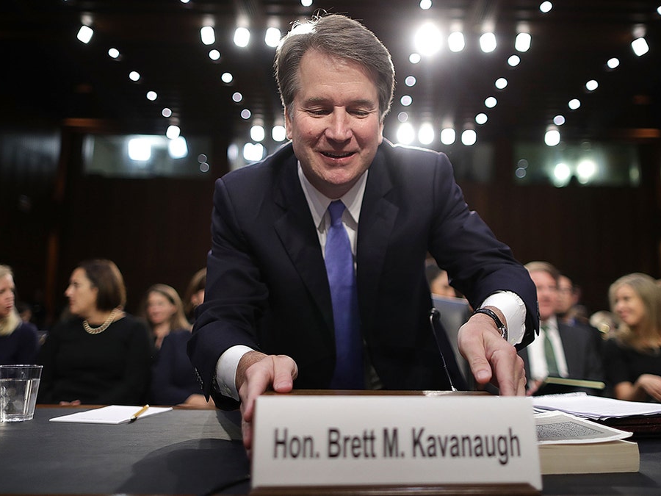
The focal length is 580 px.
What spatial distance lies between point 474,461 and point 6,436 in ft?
2.68

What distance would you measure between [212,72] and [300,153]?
253 inches

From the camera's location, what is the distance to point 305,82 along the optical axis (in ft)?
3.66

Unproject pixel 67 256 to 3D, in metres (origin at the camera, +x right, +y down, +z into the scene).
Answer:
(-4.02, 0.14, 9.17)

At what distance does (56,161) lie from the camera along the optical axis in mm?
9221

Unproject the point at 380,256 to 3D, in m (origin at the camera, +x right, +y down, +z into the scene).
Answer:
(0.11, 0.02, 1.21)

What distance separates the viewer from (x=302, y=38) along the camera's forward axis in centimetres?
116

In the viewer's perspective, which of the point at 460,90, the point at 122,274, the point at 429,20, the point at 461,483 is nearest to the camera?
the point at 461,483

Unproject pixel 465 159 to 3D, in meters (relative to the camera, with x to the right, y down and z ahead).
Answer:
(2.20, -1.45, 9.42)

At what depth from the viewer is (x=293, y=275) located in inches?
47.0

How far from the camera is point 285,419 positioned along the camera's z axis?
57cm

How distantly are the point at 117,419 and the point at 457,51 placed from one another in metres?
5.69

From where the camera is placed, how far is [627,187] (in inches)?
364

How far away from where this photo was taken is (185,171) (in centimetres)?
952

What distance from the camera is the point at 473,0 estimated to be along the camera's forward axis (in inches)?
210

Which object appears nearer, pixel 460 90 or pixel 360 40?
pixel 360 40

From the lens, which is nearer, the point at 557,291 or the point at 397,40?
the point at 557,291

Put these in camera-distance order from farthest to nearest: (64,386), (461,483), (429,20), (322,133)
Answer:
(429,20) → (64,386) → (322,133) → (461,483)

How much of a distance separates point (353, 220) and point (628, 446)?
28.7 inches

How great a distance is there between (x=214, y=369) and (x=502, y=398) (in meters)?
0.52

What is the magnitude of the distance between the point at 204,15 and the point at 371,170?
203 inches

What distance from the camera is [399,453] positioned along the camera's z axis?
1.84 feet
